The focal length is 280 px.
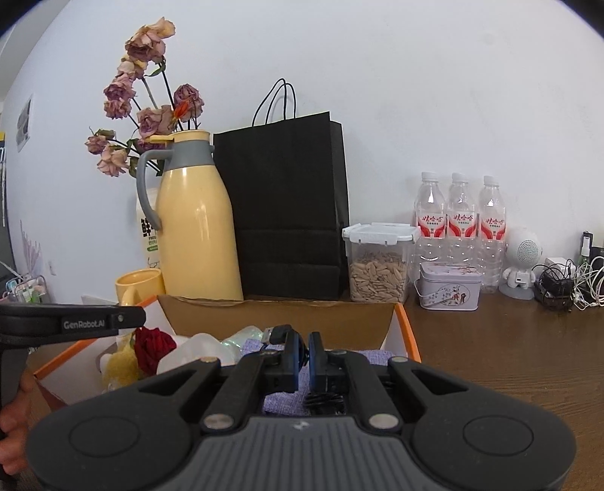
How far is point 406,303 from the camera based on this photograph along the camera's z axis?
459 millimetres

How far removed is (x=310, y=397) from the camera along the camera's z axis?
17.5 cm

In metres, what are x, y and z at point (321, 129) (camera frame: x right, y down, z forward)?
(0.031, -0.231, 0.413)

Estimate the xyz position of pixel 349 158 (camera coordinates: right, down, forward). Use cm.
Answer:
(9.5, -22.9, 52.5)

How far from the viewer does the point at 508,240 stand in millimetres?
431

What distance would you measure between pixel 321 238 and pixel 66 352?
0.409 metres

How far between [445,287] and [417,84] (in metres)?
0.398

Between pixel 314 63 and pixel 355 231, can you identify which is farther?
pixel 314 63

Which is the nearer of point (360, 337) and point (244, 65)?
point (360, 337)

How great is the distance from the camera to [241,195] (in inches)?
20.30

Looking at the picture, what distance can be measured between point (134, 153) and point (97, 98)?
0.586 m

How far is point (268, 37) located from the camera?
48.2cm

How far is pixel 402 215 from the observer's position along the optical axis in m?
0.525

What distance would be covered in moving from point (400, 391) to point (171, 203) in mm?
413

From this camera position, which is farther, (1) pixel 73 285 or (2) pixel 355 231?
(1) pixel 73 285

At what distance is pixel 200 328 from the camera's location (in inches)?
14.24

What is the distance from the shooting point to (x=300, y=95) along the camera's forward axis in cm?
51.1
